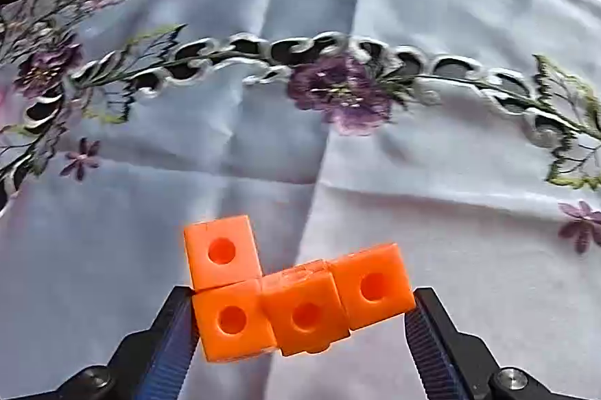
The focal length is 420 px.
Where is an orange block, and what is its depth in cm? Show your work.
Pixel: (222, 253)
Edge pixels: (187, 259), (254, 245)
Apparent size = sqrt((254 - 187)^2 + (259 - 245)^2) = 68 px
Physical size: about 1.9 cm
Depth = focal length * physical size / apparent size = 420 * 1.9 / 68 = 11.7 cm
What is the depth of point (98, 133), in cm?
22.5
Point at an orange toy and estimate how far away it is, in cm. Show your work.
Pixel: (302, 305)
Edge pixels: (290, 268), (317, 352)
Apparent size = sqrt((317 - 290)^2 + (352 - 268)^2) = 88 px
Physical size: about 2.3 cm
Depth = focal length * physical size / apparent size = 420 * 2.3 / 88 = 11.0 cm
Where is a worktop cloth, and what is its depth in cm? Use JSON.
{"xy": [592, 172], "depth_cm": 18.1}
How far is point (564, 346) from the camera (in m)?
0.142
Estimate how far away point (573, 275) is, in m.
0.157
